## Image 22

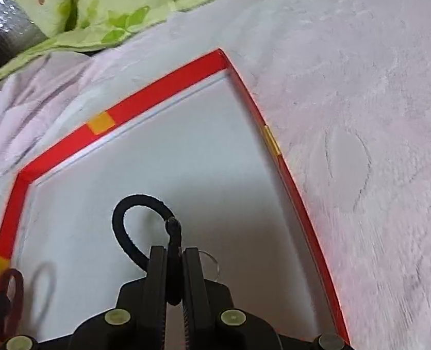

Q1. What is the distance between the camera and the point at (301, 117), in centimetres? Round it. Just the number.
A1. 22

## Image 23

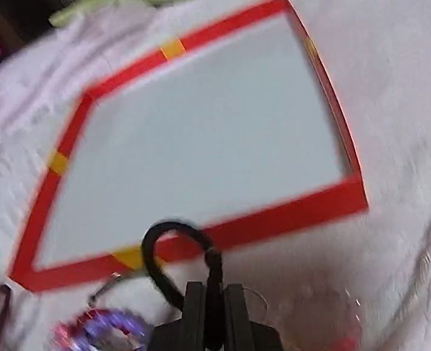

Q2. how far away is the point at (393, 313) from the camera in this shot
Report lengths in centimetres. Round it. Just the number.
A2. 15

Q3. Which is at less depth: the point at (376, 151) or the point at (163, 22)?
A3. point at (376, 151)

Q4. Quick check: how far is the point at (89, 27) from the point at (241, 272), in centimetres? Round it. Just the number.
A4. 55

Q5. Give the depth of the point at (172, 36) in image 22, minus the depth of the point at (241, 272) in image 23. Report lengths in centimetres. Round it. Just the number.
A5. 22

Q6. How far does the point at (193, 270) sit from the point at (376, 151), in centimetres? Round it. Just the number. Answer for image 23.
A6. 13

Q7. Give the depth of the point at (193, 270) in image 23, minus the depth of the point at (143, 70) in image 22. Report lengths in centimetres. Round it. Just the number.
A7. -17

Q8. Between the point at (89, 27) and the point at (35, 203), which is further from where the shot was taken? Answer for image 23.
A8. point at (89, 27)

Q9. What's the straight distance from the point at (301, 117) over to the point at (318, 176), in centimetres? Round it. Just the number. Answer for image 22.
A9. 5

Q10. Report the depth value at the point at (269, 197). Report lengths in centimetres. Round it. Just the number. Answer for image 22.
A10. 19

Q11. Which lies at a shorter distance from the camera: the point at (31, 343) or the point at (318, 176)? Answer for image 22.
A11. point at (31, 343)

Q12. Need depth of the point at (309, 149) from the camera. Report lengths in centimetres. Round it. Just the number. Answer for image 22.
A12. 20

